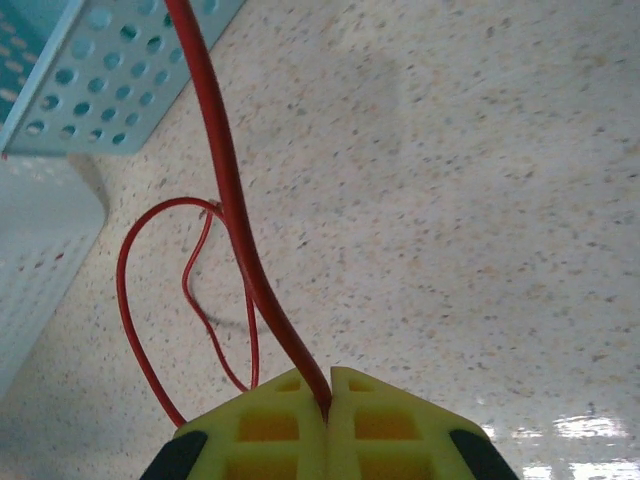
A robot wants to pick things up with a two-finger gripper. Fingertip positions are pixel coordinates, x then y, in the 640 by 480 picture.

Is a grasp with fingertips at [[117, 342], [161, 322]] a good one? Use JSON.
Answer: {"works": true}

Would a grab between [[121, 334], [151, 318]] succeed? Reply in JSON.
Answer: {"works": true}

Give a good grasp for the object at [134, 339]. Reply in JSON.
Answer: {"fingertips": [[128, 350], [156, 337]]}

